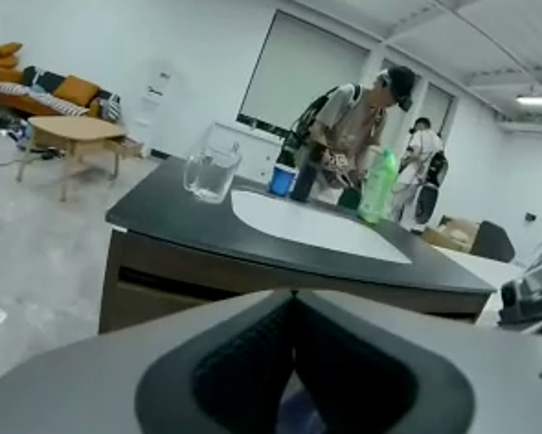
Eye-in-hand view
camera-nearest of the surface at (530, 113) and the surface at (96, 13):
The surface at (96, 13)
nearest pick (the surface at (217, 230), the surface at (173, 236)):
The surface at (173, 236)
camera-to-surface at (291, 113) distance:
377 centimeters
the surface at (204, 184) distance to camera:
51 centimeters
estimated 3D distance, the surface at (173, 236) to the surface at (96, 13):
430 centimeters
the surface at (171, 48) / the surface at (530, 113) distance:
601 centimeters
